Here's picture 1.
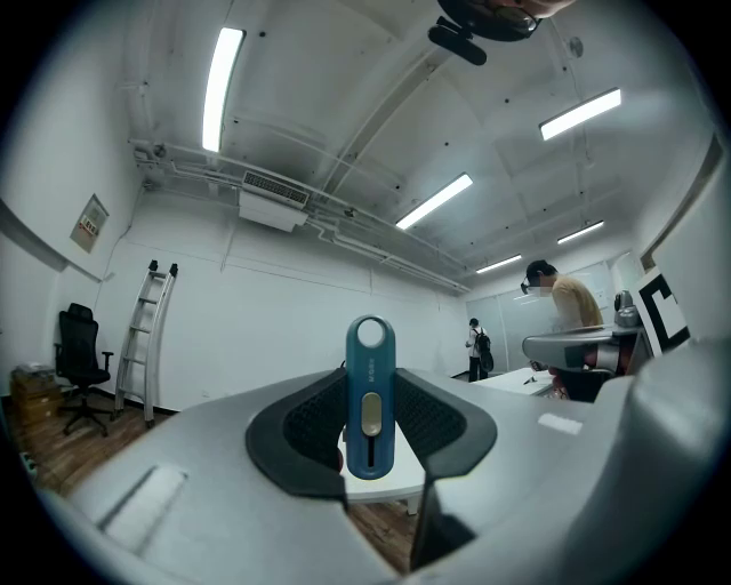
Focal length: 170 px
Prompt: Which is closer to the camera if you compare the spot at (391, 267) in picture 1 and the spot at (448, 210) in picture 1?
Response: The spot at (448, 210) in picture 1.

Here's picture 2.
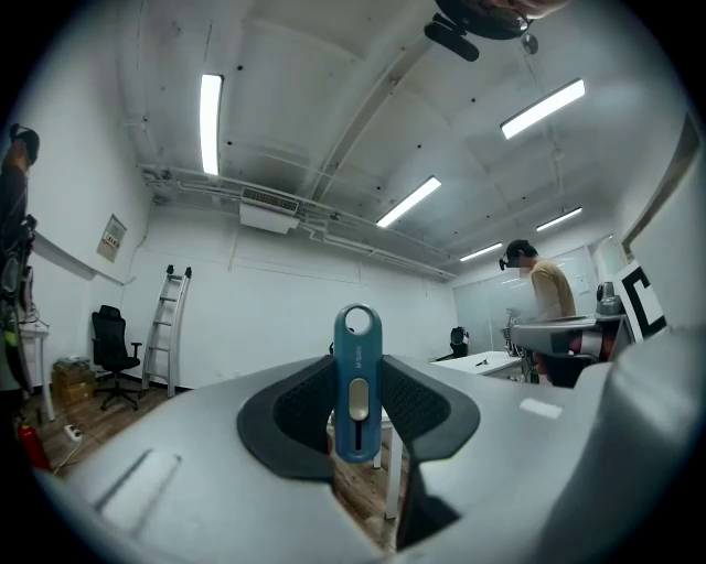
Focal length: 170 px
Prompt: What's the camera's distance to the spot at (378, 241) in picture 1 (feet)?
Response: 9.5 ft.

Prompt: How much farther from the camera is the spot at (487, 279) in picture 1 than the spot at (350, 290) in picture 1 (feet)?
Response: 5.8 ft.

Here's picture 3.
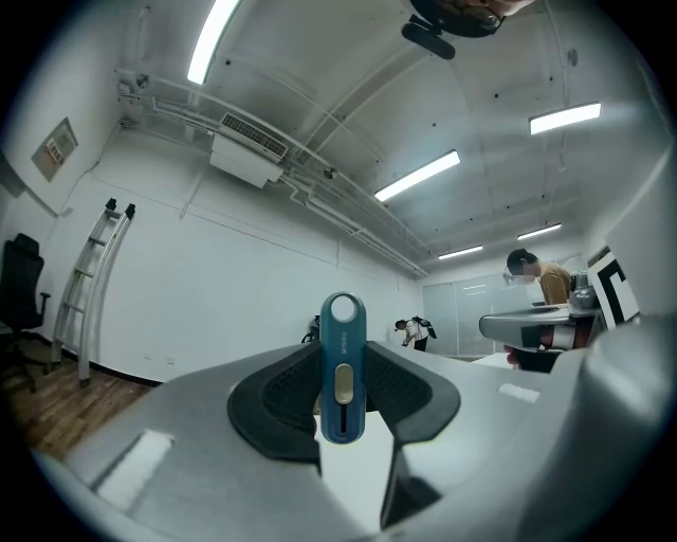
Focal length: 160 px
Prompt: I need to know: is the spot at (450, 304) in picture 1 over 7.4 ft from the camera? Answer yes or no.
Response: Yes.

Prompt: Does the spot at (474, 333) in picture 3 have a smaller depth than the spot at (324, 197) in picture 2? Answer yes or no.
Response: No.

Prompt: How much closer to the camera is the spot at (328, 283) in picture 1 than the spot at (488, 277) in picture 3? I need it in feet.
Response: 4.1 ft.

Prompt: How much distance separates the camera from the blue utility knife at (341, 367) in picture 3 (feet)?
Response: 0.3 ft.

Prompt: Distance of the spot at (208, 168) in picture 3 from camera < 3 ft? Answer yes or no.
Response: No.

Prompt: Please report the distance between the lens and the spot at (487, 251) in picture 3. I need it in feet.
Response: 11.9 ft.

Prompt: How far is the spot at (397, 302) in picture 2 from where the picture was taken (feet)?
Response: 9.5 ft.

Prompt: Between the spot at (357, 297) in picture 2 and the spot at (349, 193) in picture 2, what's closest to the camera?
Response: The spot at (349, 193) in picture 2.

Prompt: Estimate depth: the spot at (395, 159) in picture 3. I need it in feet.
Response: 6.1 ft.

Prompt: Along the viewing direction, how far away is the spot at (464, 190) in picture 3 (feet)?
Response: 7.2 ft.

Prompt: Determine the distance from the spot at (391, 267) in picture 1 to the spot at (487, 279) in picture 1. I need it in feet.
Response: 10.0 ft.

